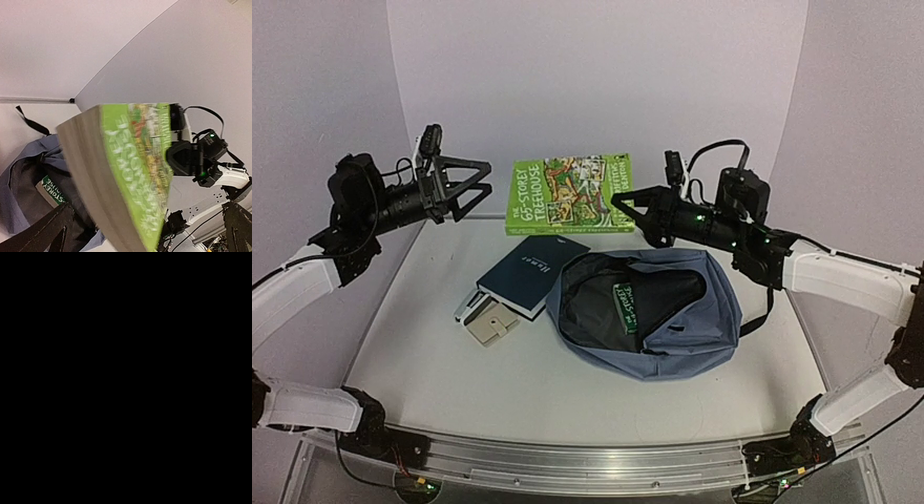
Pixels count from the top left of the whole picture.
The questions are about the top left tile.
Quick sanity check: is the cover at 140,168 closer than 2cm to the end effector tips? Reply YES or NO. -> NO
